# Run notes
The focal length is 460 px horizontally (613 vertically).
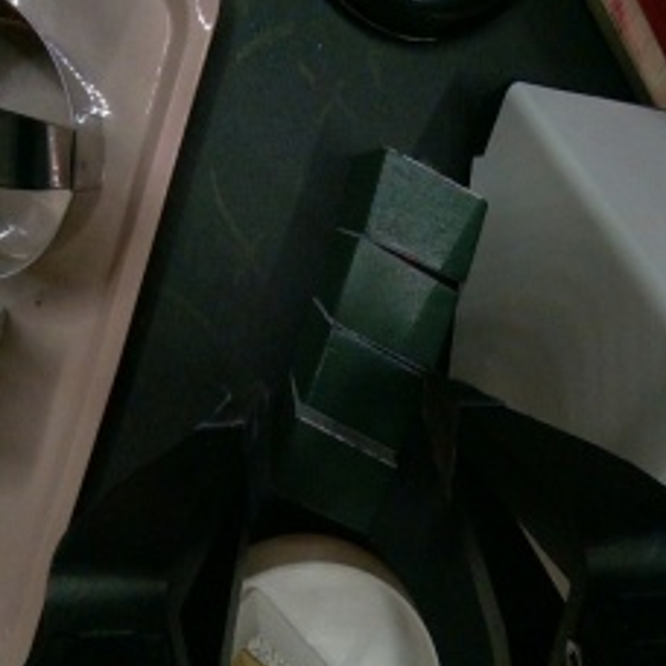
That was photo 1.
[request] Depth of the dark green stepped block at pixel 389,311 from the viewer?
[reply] 14.3 centimeters
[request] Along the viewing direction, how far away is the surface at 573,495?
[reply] 7.9 centimeters
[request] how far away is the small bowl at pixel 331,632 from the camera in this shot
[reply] 19.4 centimeters
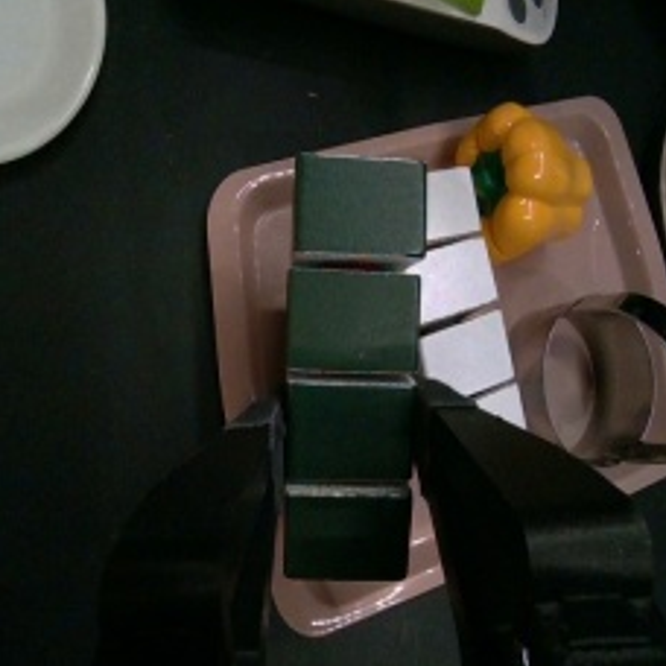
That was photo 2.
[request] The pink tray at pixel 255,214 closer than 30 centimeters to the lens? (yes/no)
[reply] yes
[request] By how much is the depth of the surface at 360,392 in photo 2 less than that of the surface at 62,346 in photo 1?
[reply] 3.3 centimeters
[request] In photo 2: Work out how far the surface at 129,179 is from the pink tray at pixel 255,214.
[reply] 5.1 centimeters
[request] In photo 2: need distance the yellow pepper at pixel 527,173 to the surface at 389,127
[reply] 6.6 centimeters
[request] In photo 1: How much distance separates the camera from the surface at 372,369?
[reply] 14.4 centimeters
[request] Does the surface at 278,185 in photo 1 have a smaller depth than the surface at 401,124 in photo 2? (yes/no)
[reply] yes
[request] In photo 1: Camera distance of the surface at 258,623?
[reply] 17.6 centimeters
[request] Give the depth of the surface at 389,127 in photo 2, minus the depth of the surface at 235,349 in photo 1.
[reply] 4.1 centimeters
